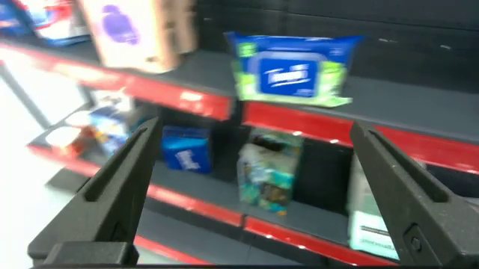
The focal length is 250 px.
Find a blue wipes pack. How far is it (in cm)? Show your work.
Pixel: (290, 68)
Opposite edges: (291, 102), (293, 37)
Span in the image = √((293 − 291)² + (102 − 37)²) = 65 px
Actual span ≈ 9.9 cm
Distance from the camera = focal length × actual span ÷ span in the image = 250 × 9.9 ÷ 65 = 38.1 cm
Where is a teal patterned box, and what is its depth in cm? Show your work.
Pixel: (270, 154)
Opposite edges: (237, 163), (294, 176)
Span in the image = √((294 − 237)² + (176 − 163)²) = 58 px
Actual span ≈ 13.9 cm
Distance from the camera = focal length × actual span ÷ span in the image = 250 × 13.9 ÷ 58 = 59.9 cm
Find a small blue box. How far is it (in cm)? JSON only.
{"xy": [185, 143], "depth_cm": 71.5}
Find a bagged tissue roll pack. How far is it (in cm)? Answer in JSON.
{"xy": [130, 30], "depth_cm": 42.8}
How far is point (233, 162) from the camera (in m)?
0.823
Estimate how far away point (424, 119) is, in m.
0.377
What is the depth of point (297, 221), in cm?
68.0
